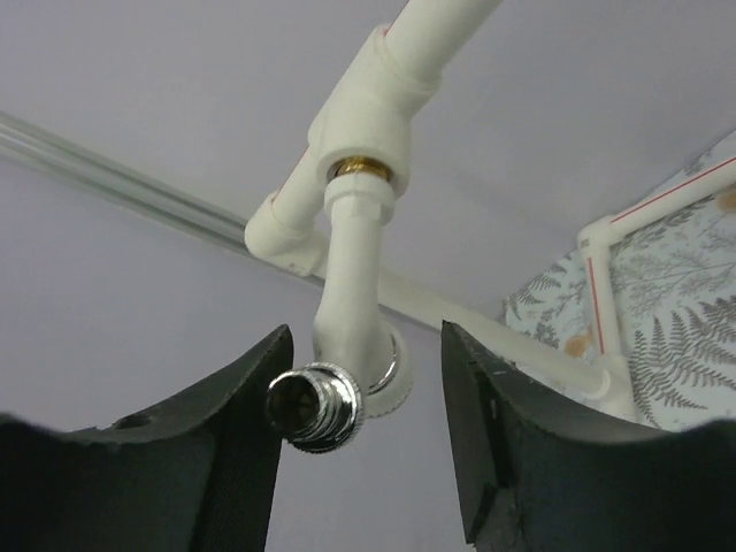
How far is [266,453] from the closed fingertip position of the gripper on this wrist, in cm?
5.2

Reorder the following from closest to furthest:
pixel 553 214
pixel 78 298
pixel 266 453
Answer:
pixel 266 453, pixel 78 298, pixel 553 214

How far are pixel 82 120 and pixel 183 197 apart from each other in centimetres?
11.8

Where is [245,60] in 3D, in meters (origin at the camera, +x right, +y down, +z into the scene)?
(-0.117, -0.197, 0.405)

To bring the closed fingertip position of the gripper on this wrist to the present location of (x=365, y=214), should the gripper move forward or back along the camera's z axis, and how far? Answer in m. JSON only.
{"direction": "forward", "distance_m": 0.025}

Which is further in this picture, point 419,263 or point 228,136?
point 419,263

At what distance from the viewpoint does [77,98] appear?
43.1 centimetres

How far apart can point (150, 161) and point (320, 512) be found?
1.298ft

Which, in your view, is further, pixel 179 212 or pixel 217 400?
pixel 179 212

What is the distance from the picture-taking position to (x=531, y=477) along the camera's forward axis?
6.9 cm

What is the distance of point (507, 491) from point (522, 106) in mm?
435

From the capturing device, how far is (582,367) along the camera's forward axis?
42.1 cm

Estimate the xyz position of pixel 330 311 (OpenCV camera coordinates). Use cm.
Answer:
(-1.5, 1.1, 14.9)

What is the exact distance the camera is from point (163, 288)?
46.0 centimetres

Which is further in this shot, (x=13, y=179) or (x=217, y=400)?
(x=13, y=179)

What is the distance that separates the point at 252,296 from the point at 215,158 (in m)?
0.156

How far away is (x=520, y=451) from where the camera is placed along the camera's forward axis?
0.240ft

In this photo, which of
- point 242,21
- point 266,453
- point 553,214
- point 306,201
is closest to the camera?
point 266,453

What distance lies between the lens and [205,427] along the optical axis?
0.231 ft

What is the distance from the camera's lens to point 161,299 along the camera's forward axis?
1.483 ft

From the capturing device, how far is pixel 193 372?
1.400ft

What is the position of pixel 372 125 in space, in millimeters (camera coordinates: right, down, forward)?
(-1, -60, 178)

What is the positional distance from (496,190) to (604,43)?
0.175 meters

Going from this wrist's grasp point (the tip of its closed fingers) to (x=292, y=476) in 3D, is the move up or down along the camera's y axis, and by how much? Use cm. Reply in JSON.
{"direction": "down", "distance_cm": 16.7}

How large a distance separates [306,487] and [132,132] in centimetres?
39.2

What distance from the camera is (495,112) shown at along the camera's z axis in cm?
44.8

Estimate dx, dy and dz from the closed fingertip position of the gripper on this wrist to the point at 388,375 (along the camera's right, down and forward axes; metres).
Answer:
(0.007, 0.014, 0.007)
